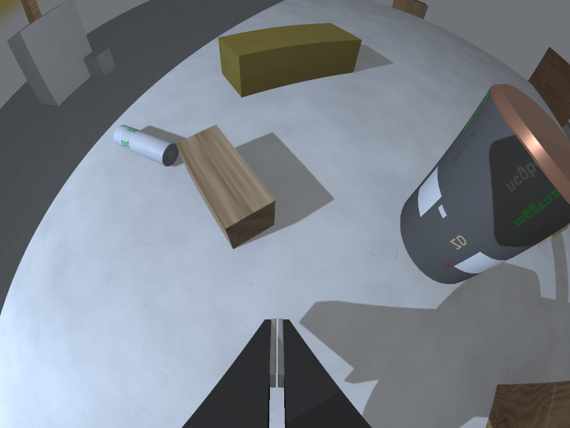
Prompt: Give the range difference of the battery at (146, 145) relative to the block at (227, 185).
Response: 2.8 cm

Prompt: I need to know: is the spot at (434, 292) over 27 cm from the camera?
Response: No

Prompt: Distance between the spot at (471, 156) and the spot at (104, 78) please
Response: 251.9 cm

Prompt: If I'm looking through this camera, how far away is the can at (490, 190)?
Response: 7.6 cm

